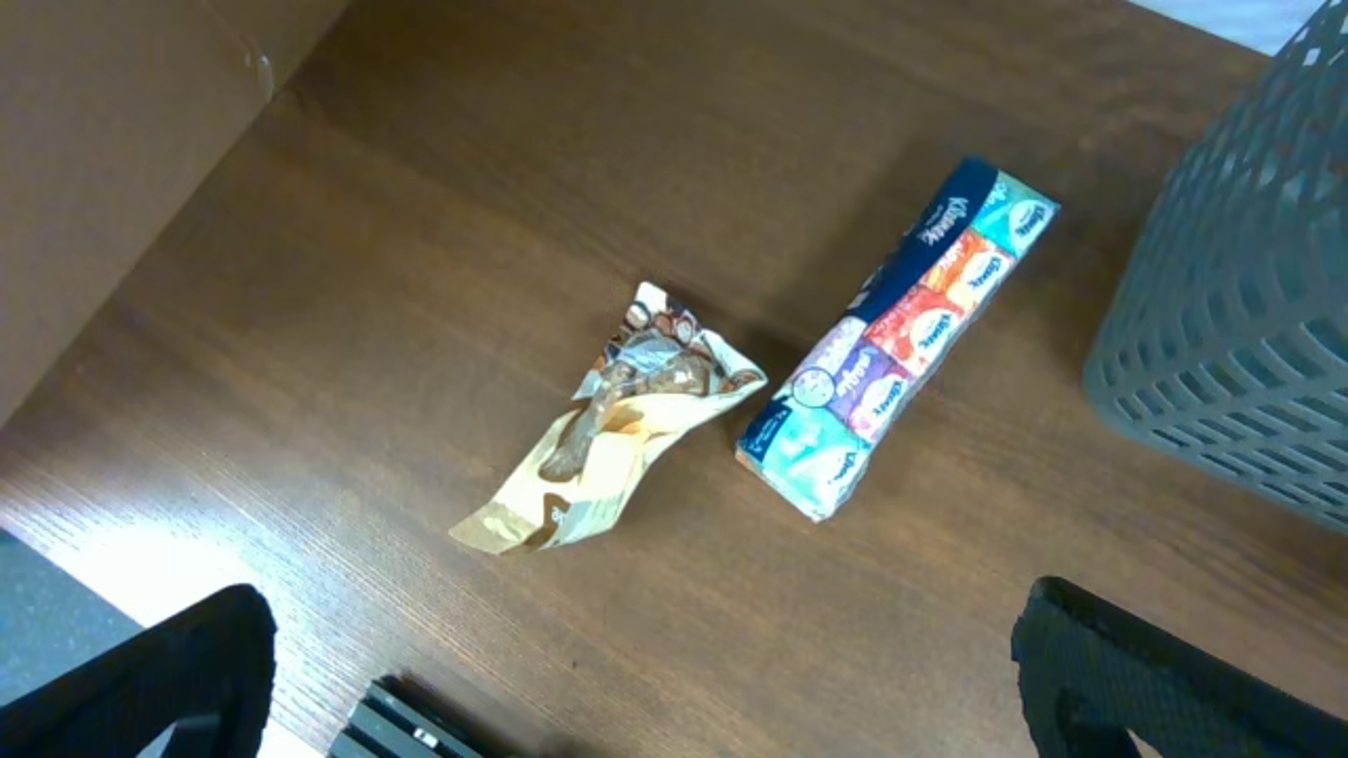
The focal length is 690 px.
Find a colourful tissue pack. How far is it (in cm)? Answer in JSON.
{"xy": [811, 439], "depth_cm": 41.8}
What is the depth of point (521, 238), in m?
0.53
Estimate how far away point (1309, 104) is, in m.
0.31
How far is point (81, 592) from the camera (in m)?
0.47
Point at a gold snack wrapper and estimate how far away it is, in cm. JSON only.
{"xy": [670, 377], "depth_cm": 44.0}
